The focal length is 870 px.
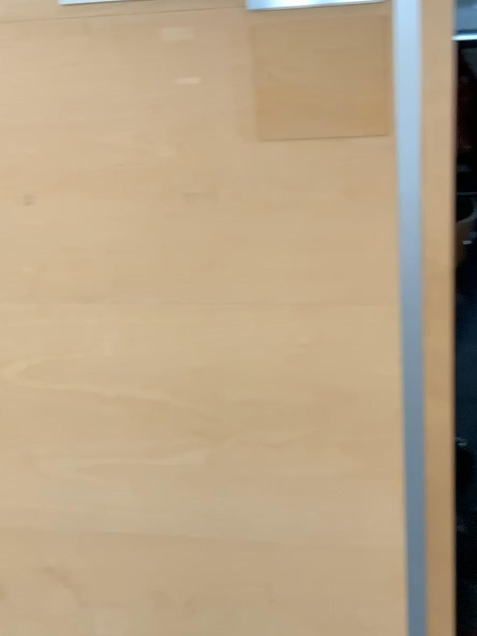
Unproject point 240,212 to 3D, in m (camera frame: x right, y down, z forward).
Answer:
(0.00, -0.18, 1.48)

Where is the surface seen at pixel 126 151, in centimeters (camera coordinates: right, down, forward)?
(-19, -28, 148)

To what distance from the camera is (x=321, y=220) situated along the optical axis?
1451mm

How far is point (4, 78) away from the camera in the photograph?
58.3 inches

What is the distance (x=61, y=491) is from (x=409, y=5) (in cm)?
112

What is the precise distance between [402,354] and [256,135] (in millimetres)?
447

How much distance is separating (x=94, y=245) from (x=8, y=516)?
63 cm

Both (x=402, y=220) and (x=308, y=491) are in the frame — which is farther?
(x=308, y=491)

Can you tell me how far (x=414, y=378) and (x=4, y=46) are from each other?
0.90m

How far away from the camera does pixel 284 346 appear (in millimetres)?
1547

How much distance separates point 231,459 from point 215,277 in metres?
0.36

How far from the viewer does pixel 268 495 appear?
5.46 feet

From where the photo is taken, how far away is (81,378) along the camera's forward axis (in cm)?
166

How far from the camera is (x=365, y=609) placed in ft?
5.62

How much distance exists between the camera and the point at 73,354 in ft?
5.39

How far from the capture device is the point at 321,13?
4.36 ft

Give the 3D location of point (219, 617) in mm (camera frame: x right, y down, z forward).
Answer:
(-38, 613, 1792)

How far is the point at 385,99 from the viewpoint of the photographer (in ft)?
4.45

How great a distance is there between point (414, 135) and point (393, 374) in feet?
1.35
